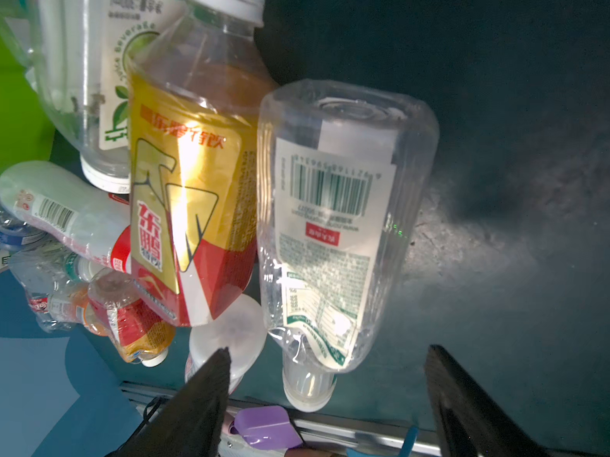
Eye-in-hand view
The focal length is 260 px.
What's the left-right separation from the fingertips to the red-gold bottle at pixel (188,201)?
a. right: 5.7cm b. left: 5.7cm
b
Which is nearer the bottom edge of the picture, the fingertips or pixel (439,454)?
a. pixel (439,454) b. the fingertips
a
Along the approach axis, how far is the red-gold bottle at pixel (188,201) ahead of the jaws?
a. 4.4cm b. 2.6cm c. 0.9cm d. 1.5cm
a
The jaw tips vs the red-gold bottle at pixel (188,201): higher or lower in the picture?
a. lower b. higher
a
